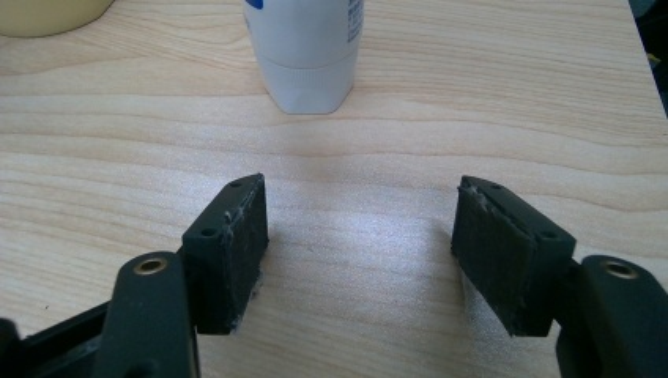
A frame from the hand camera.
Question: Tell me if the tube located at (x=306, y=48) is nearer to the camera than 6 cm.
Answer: No

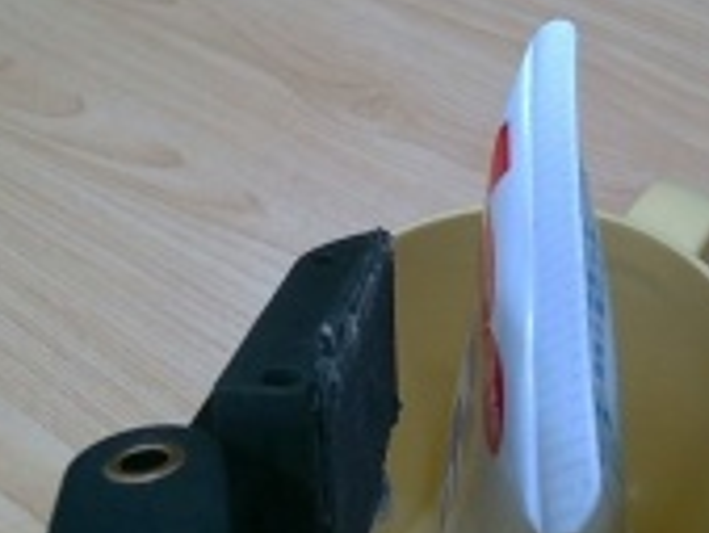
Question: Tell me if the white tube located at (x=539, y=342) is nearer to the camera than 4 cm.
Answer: No

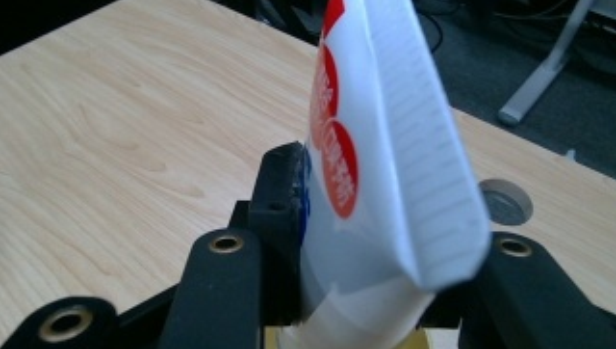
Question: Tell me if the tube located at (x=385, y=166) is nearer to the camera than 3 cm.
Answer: No

